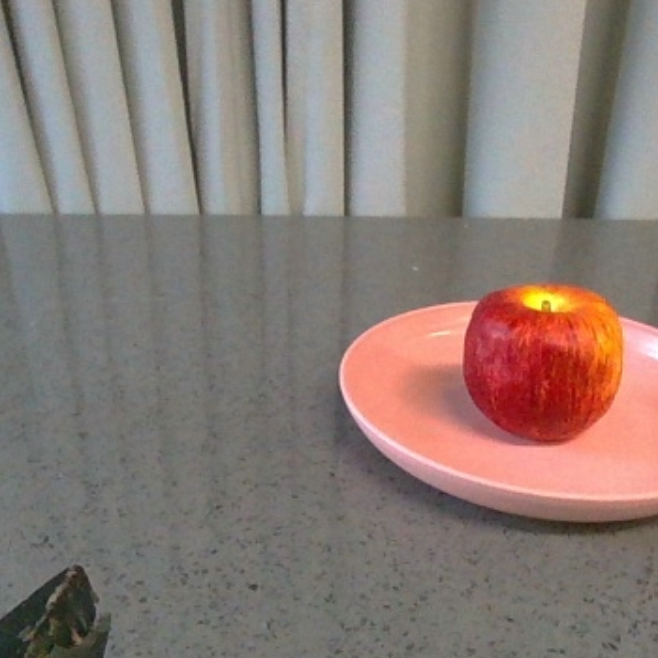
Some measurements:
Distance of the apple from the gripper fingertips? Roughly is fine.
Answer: Distance from the fingertips to the apple: 23 cm.
